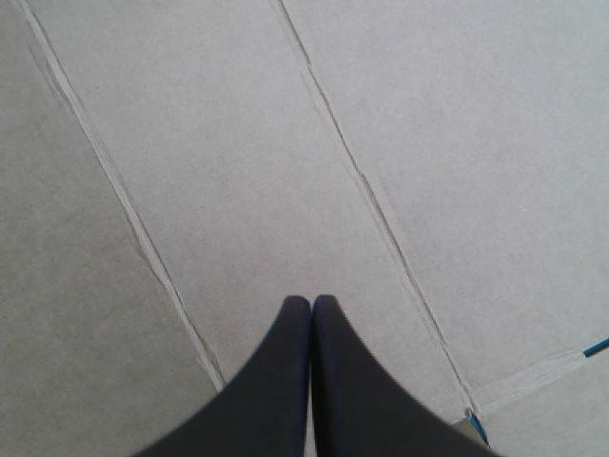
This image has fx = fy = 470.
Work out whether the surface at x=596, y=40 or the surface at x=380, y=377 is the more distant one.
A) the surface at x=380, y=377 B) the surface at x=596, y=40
B)
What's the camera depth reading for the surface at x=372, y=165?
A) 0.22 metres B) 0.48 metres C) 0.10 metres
A)
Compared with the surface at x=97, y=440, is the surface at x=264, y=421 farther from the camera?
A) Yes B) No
B)
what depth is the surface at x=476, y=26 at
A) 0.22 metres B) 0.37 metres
A)
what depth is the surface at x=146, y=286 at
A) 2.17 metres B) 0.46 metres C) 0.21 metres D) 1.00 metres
C)
